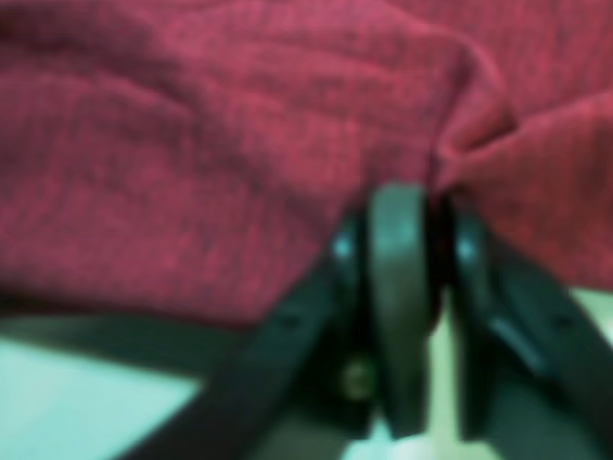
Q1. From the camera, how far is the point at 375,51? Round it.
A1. 14 centimetres

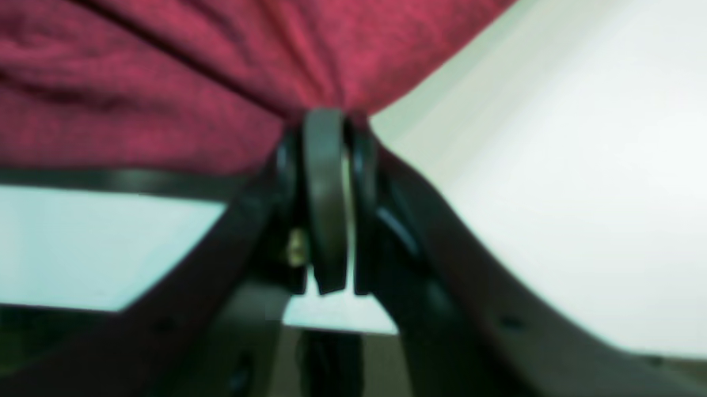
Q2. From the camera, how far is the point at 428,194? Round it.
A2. 9 centimetres

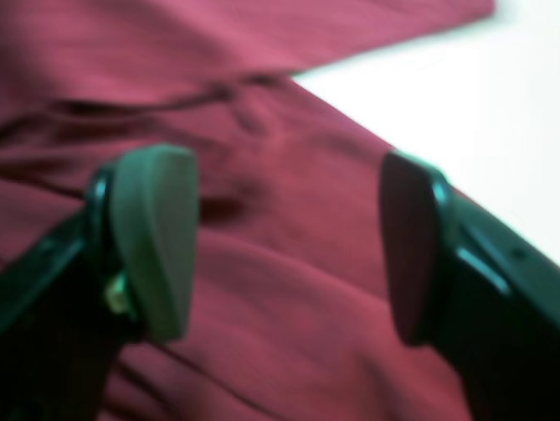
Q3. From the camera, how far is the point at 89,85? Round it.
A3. 21 centimetres

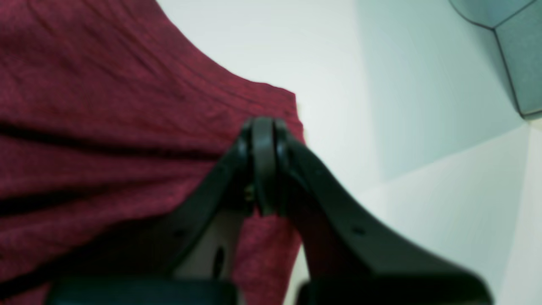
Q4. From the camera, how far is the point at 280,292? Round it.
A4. 13 centimetres

